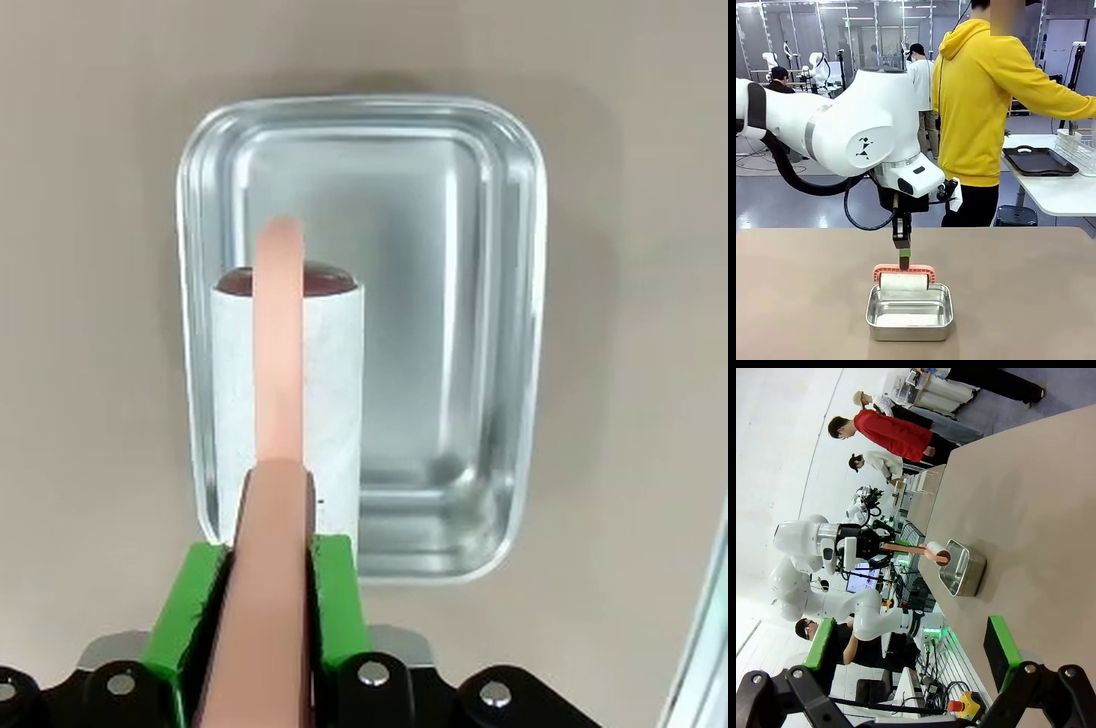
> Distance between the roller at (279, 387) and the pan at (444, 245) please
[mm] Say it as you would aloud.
One hundred sixty-one millimetres
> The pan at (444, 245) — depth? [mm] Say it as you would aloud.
Three hundred sixteen millimetres
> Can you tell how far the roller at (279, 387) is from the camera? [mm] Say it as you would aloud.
One hundred seventy-five millimetres
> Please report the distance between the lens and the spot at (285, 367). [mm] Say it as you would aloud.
One hundred seventy-five millimetres
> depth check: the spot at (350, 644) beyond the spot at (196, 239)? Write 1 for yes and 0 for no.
0
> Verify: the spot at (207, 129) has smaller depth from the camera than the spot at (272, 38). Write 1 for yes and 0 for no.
1
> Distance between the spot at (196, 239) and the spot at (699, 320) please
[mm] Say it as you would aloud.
Two hundred twenty-two millimetres
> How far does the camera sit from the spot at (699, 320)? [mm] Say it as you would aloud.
Three hundred twenty-five millimetres
